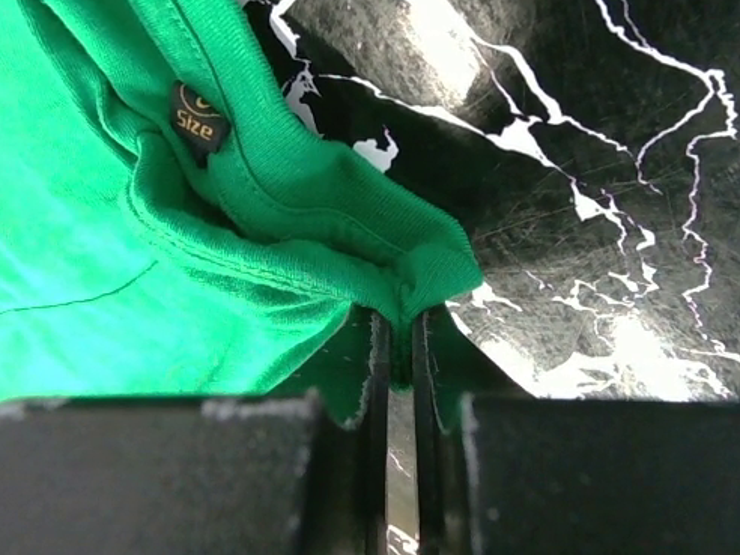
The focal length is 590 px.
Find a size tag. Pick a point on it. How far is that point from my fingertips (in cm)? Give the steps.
Where the fingertips would meet: at (402, 292), depth: about 14.9 cm
Size tag: at (200, 121), depth: about 12.7 cm
Ahead = object depth - fingertip depth = 12.7 - 14.9 = -2.2 cm
Right of the fingertips: about -4.3 cm
Down from the fingertips: about -4.0 cm
Straight-line distance = sqrt(ahead^2 + right^2 + down^2) = sqrt((-2.2)^2 + (-4.3)^2 + (-4.0)^2) = 6.3 cm
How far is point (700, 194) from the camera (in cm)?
11.2
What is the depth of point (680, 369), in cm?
14.0
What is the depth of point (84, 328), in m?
0.21
